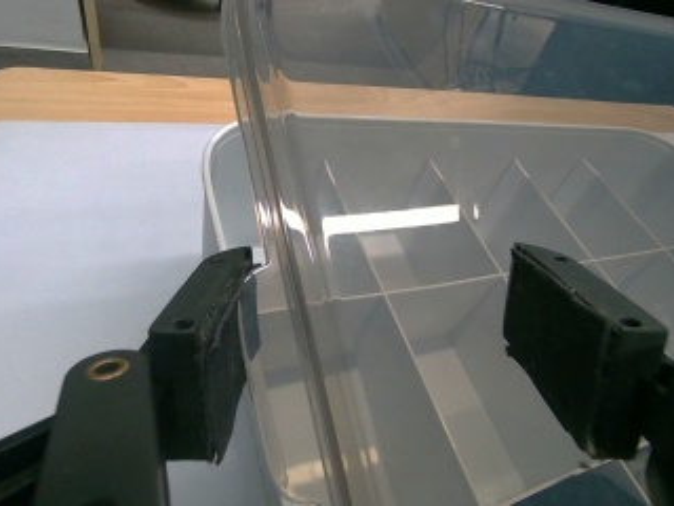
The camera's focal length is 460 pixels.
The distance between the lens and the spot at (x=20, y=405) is 17 centimeters.
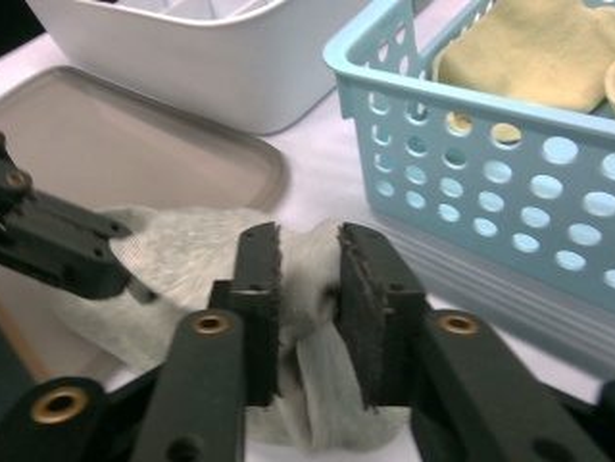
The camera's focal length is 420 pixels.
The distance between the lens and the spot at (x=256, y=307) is 7 centimeters.
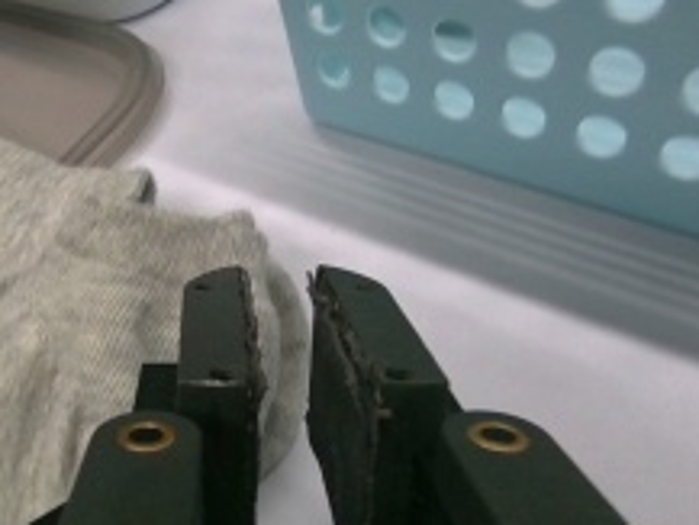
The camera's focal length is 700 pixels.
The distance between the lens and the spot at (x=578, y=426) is 13 centimeters.
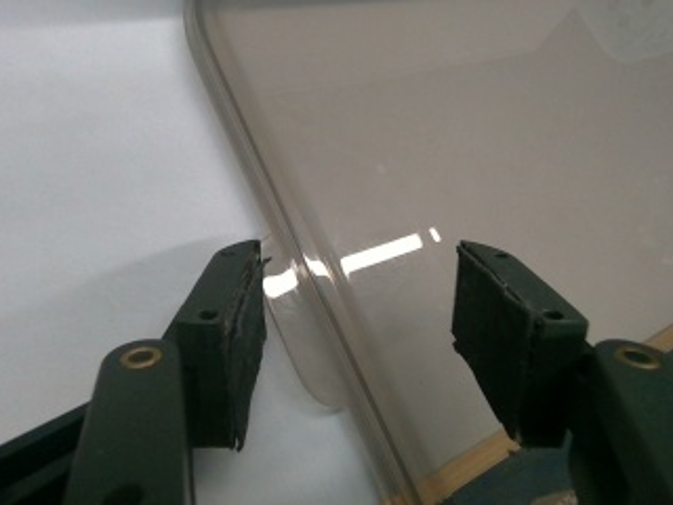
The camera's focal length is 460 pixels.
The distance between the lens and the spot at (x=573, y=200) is 17 centimeters.
